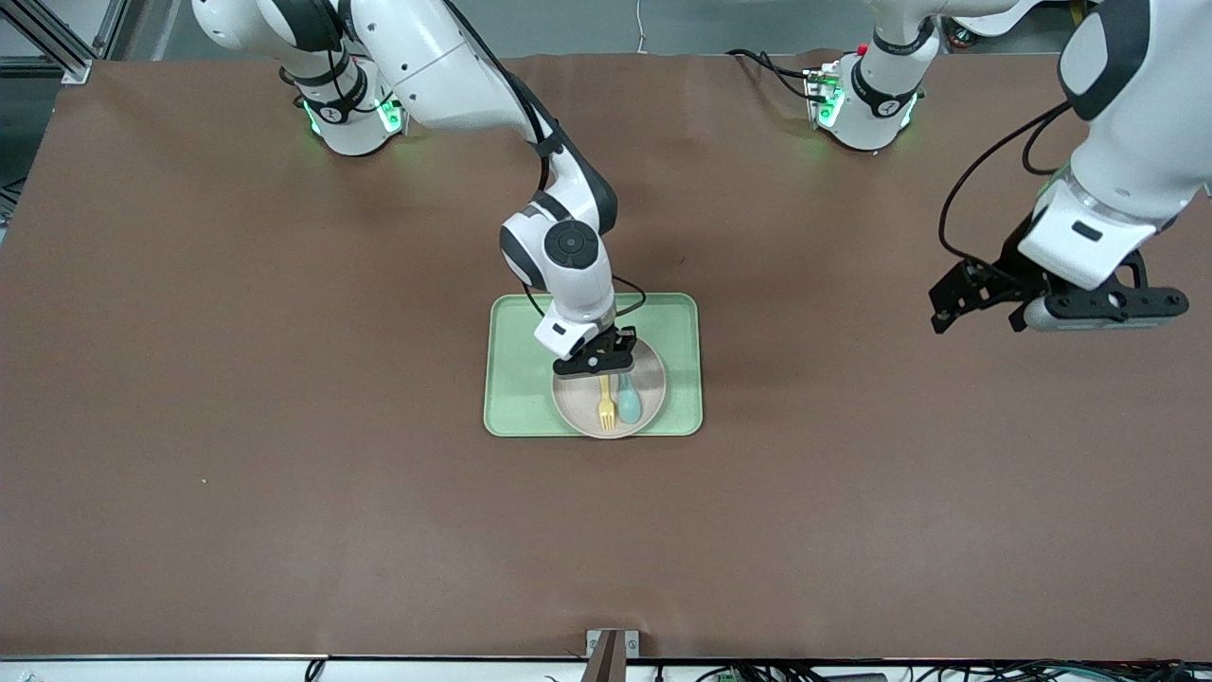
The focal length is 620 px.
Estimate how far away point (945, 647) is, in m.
0.958
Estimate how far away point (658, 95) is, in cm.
133.7
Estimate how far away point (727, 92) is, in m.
1.349
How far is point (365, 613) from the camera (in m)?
0.991
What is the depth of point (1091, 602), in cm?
97.2
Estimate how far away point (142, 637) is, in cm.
97.7
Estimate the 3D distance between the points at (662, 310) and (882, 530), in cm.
52.6
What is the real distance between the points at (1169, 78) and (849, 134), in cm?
85.0
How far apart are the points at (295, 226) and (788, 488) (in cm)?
105.8
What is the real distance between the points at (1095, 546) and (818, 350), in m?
0.522
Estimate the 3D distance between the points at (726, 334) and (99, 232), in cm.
125.6
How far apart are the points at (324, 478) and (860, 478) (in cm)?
91.0
